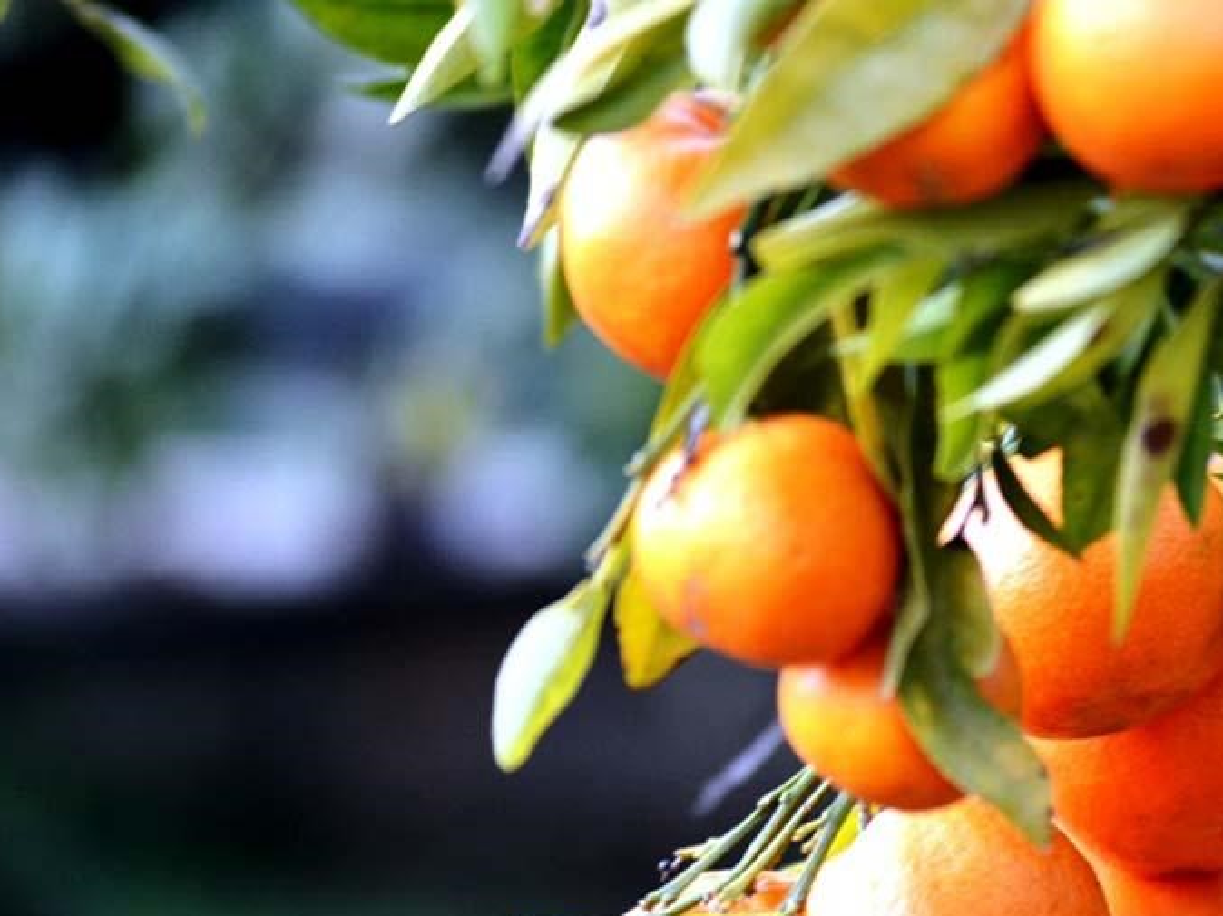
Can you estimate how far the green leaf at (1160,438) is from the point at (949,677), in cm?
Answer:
Somewhere around 6.4 centimetres.
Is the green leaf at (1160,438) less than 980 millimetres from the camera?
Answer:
Yes.
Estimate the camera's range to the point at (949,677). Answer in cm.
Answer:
I'd say 66.2 centimetres.
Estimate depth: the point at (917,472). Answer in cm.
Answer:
Depth: 67.1 centimetres.
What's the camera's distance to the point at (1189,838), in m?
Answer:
About 0.805 metres from the camera.
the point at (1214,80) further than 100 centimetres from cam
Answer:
No.
